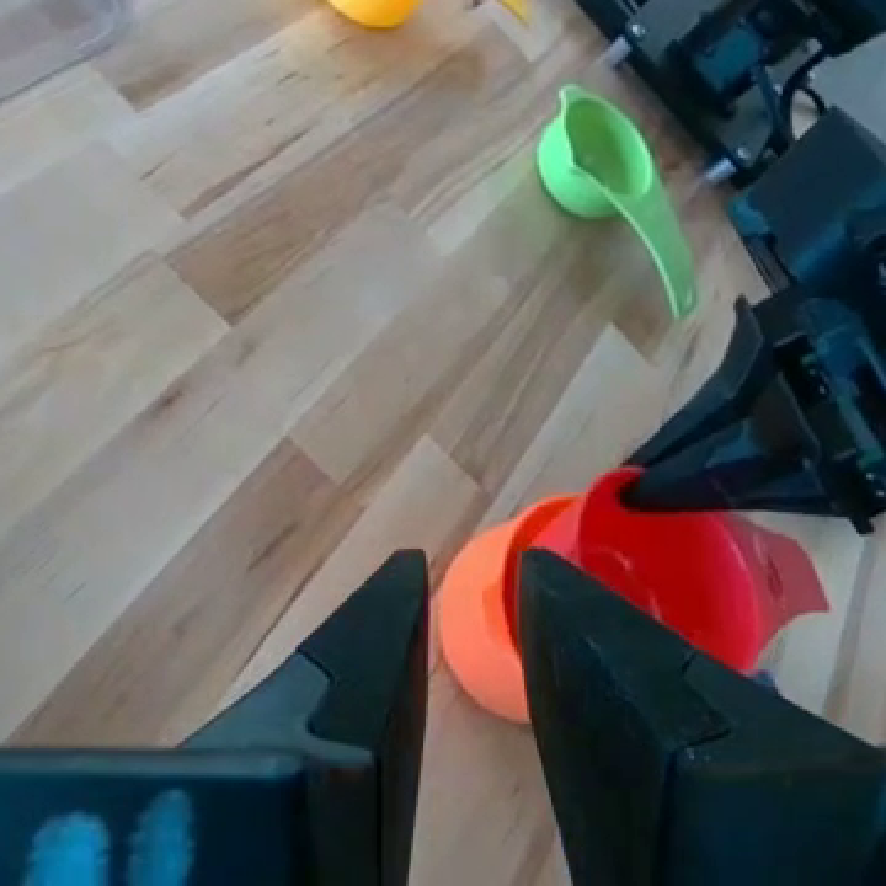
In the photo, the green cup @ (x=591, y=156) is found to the right of the gripper.
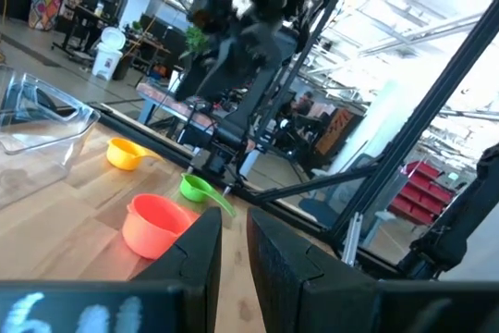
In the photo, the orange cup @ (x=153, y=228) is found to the left of the gripper.
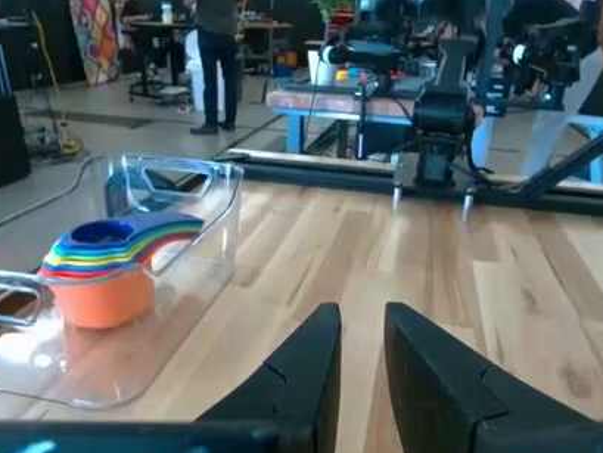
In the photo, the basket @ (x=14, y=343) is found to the left of the gripper.
